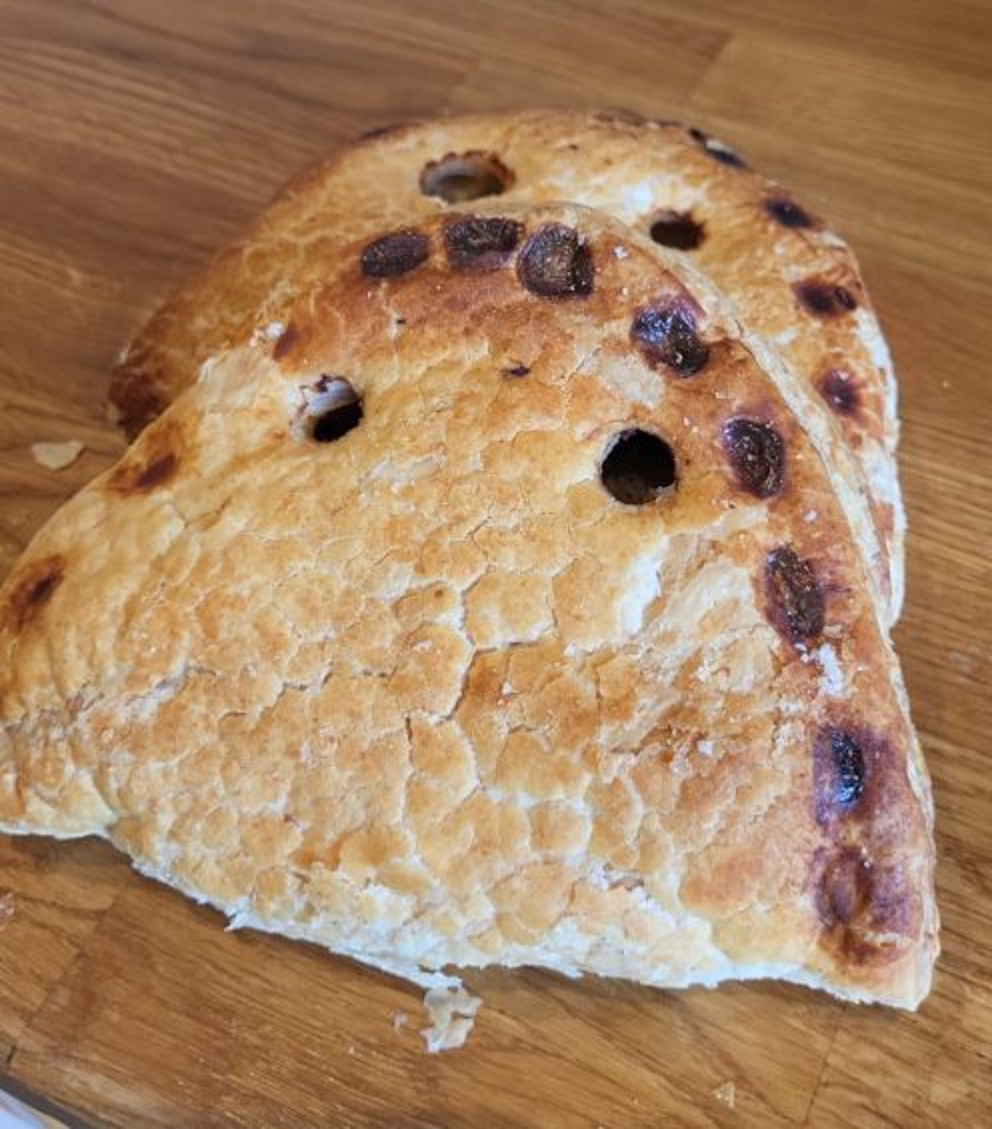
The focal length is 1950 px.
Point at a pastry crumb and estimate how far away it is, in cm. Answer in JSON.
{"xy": [449, 1017], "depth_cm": 38.4}
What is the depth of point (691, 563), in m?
0.373
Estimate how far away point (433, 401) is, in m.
0.392
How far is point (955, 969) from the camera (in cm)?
39.3
